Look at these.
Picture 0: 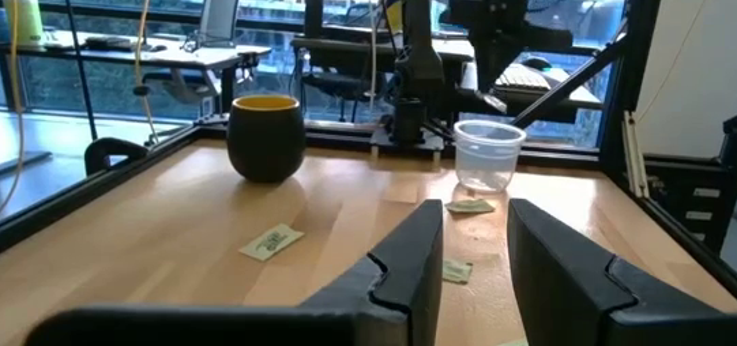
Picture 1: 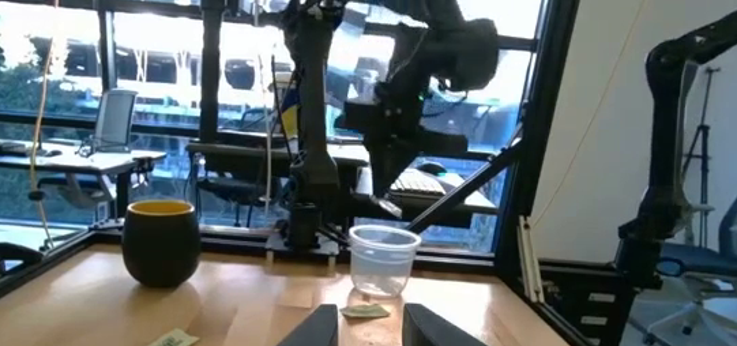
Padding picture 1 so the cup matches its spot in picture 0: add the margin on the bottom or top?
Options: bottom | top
bottom
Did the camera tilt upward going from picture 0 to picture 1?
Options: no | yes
yes
